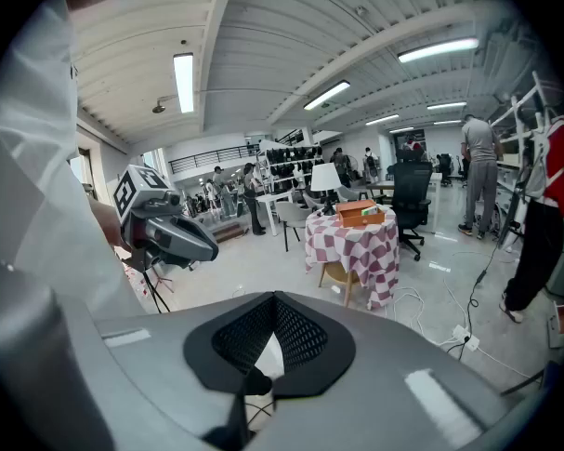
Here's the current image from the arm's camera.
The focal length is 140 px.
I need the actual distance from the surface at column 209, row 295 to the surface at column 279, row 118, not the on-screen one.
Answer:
~170.2 inches
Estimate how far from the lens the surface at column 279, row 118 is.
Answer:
Maybe 132.2 inches.
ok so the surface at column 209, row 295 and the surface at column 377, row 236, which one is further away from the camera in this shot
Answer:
It's the surface at column 209, row 295.
